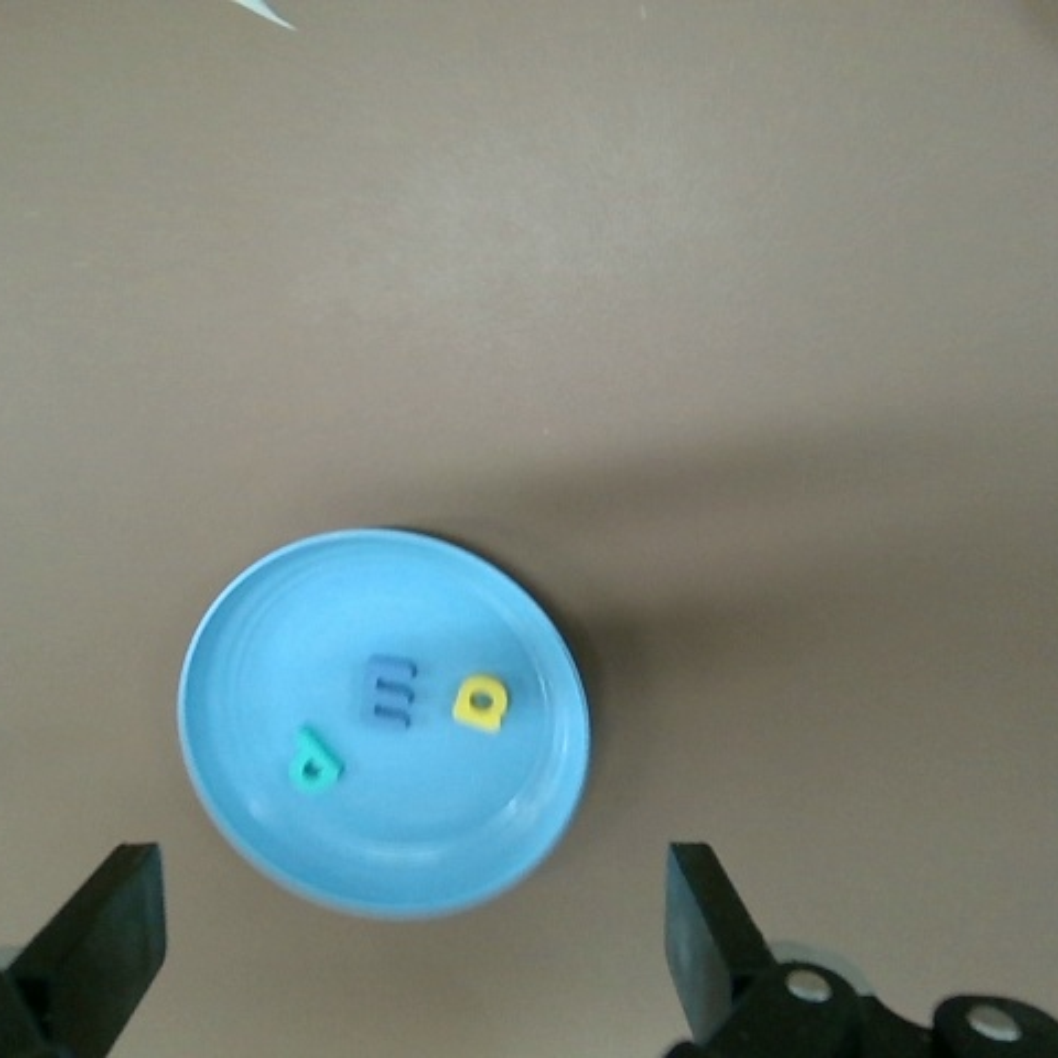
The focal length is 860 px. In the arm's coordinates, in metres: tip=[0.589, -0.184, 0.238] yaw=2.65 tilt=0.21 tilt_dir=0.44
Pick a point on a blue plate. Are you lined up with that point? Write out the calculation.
Blue plate: at (234, 662)
Where the gripper would land: (514, 539)
Gap right in the image ≈ -0.135 m
Gap up in the image ≈ -0.059 m
Image right, in the arm's axes = (cos(yaw), sin(yaw)) = (cos(2.65), sin(2.65)) = (-0.882, 0.472)
Image up, in the arm's axes = (-sin(yaw), cos(yaw)) = (-0.472, -0.882)
Move = gap right × image right + gap up × image up = -0.135 × (-0.882, 0.472) + (-0.059) × (-0.472, -0.882) = (0.147, -0.012) m
Goal = tip + move = (0.589, -0.184) + (0.147, -0.012) = (0.736, -0.196) m
Distance to move = √(0.147² + (-0.012)²) = 0.147 m
Lined up (within 0.02 m)? 0.147 ≥ 0.02, so no
